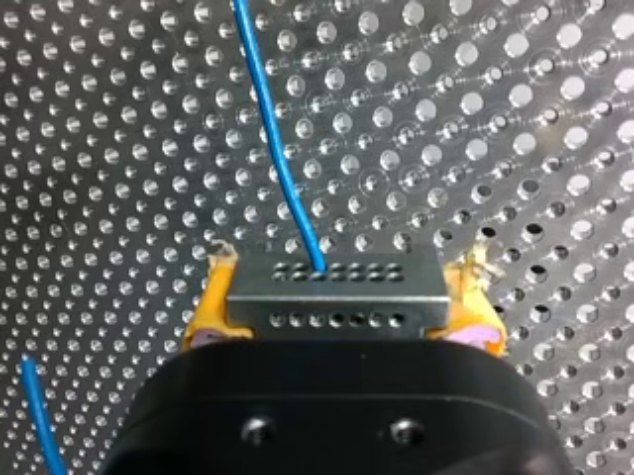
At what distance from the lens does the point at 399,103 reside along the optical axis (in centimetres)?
26.7

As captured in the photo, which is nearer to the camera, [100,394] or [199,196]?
[199,196]

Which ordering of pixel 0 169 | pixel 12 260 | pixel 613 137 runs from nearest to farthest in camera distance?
pixel 613 137, pixel 0 169, pixel 12 260

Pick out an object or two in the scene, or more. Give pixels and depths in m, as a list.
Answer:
- grey connector [339,301]: 0.113 m
- perforated table [613,149]: 0.240 m

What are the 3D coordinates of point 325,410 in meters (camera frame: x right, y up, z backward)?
(0.001, -0.022, -0.076)

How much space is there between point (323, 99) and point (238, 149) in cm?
5.4

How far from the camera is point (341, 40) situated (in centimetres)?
26.7

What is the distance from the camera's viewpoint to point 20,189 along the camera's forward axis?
14.77 inches

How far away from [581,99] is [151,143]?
215 mm

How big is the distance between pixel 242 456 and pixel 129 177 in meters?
0.293

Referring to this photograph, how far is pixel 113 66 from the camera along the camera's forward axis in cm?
31.8

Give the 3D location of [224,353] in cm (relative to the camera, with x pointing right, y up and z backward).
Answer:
(-1.3, -1.7, -8.7)

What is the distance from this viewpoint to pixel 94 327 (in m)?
0.395

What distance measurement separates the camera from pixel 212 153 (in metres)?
0.313

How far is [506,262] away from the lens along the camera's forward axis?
273 mm

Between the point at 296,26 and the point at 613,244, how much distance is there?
171mm

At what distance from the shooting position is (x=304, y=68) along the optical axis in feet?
0.914

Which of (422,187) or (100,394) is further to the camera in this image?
(100,394)
